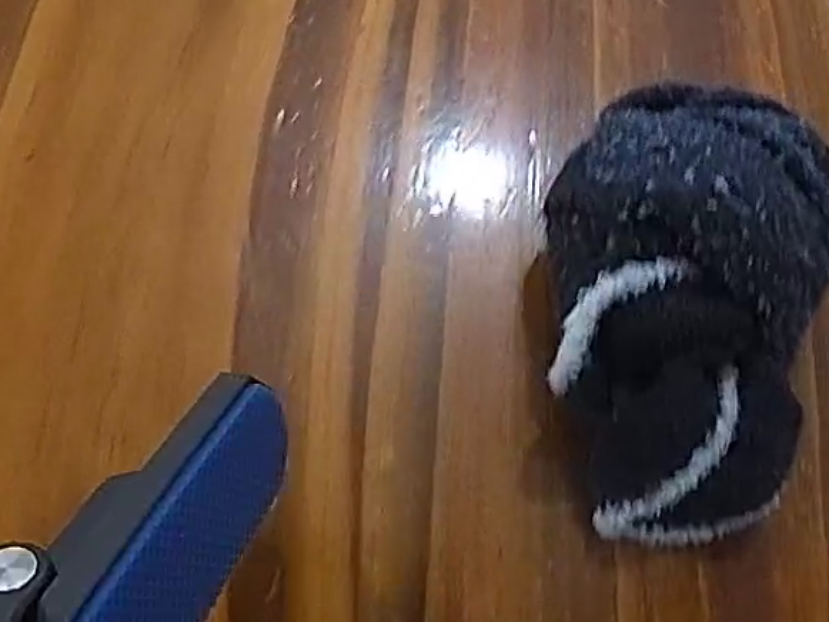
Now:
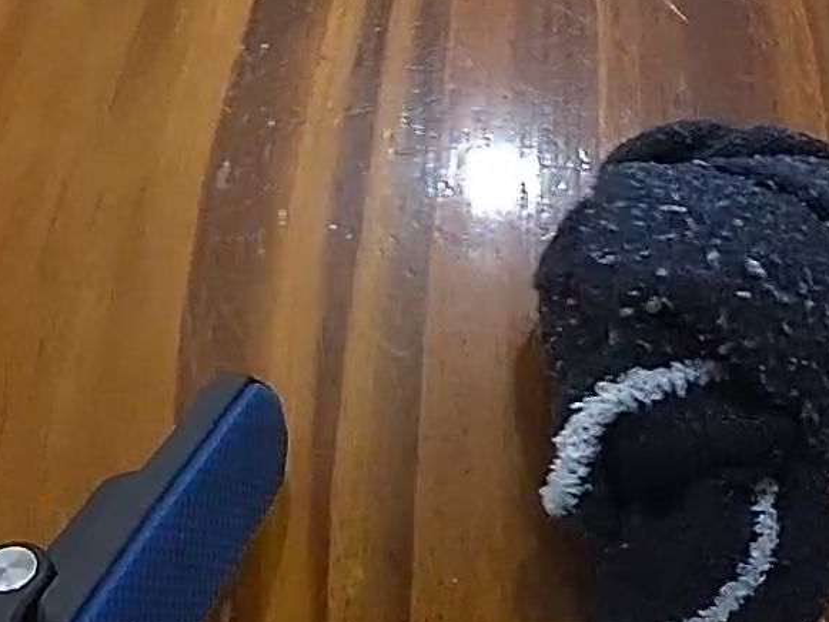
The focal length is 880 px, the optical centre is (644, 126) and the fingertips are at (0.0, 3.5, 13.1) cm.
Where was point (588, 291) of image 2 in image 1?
[591, 206]
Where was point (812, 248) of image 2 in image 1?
[766, 174]
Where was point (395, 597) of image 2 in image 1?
[421, 474]
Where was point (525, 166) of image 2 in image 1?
[534, 122]
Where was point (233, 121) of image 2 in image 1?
[286, 80]
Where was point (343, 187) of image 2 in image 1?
[380, 135]
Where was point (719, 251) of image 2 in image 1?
[694, 172]
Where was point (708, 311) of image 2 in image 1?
[684, 216]
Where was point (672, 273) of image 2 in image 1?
[658, 186]
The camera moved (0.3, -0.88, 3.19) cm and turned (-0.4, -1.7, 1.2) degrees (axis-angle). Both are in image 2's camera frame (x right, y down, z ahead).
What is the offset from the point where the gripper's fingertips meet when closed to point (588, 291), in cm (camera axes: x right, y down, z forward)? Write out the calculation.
Same point in image 1: (591, 206)
Lens distortion: small
Without the rotation = (591, 206) rotated by (0.4, 1.7, -1.2) degrees = (619, 201)
Shift in y = 201 − 291 = -90 px
Pixels from centre = 201 − 126 = 75 px
Depth = (focal length × move down − pixels from centre × move ahead) ÷ shift = (880 × (-0.88) − 75 × 3.19) ÷ (-90) = (-774.4 − 239.25) ÷ (-90) = -1013.65 ÷ (-90) = 11.3 cm
Right of the camera = (x − centre x) × depth ÷ focal length = (588 − 644) × 11.3 ÷ 880 = -0.7 cm
Down from the camera = (y − centre y) × depth ÷ focal length = (291 − 126) × 11.3 ÷ 880 = 2.1 cm
From the fingertips = (right, down, depth) − fingertips = (-0.7, 2.1, 11.3) − (0.0, 3.5, 13.1) = (-0.7, -1.4, -1.8) cm
Is that point where the fingertips would close? maybe
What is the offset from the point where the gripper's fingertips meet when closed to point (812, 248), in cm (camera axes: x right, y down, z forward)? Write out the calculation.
Same point in image 1: (766, 174)
Lens distortion: small
Without the rotation = (766, 174) rotated by (0.4, 1.7, -1.2) degrees = (794, 165)
Shift in y = 165 − 248 = -83 px
Pixels from centre = 165 − 126 = 39 px
Depth = (focal length × move down − pixels from centre × move ahead) ÷ shift = (880 × (-0.88) − 39 × 3.19) ÷ (-83) = (-774.4 − 124.41) ÷ (-83) = -898.81 ÷ (-83) = 10.8 cm
Right of the camera = (x − centre x) × depth ÷ focal length = (812 − 644) × 10.8 ÷ 880 = 2.1 cm
Down from the camera = (y − centre y) × depth ÷ focal length = (248 − 126) × 10.8 ÷ 880 = 1.5 cm
From the fingertips = (right, down, depth) − fingertips = (2.1, 1.5, 10.8) − (0.0, 3.5, 13.1) = (2.1, -2.0, -2.3) cm
Is that point where the fingertips would close? no
